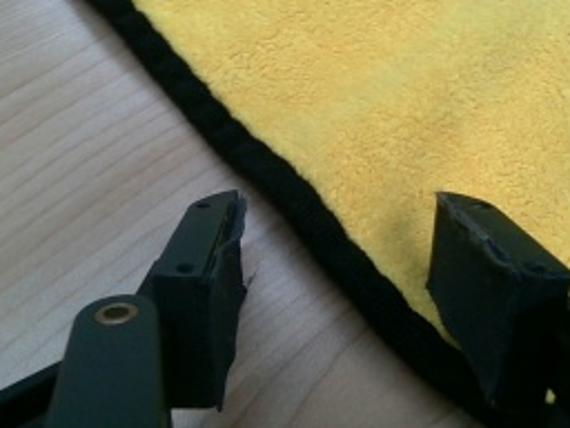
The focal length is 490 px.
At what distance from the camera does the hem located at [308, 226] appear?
0.120 m
